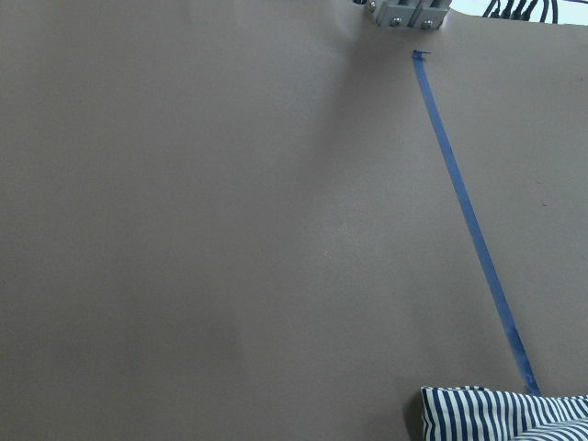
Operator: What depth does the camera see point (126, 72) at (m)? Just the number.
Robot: 0.319
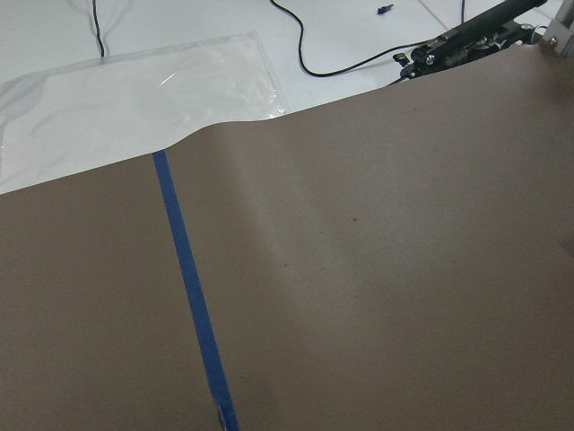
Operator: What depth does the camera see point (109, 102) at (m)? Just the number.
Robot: 0.522
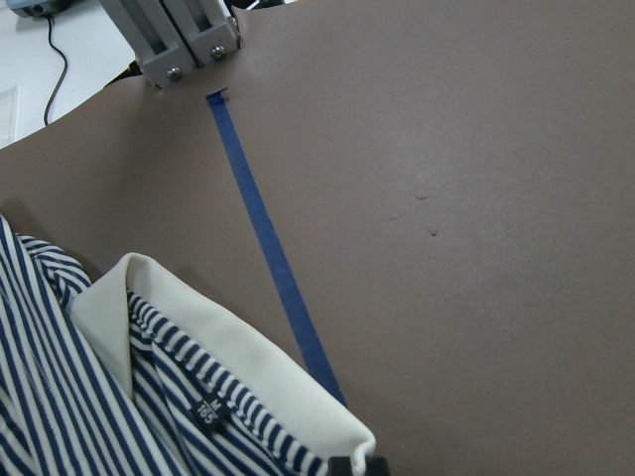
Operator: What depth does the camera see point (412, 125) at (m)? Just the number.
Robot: 0.251
